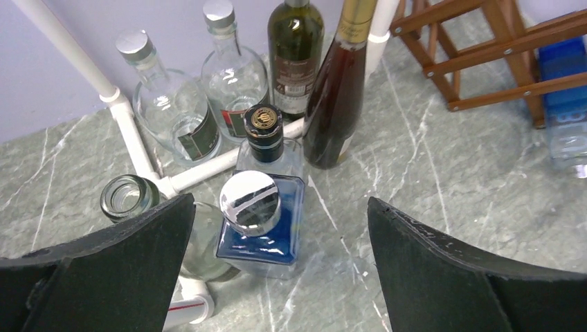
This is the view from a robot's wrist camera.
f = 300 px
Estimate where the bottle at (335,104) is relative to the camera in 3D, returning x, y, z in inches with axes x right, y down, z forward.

(2.0, -2.9, 13.8)

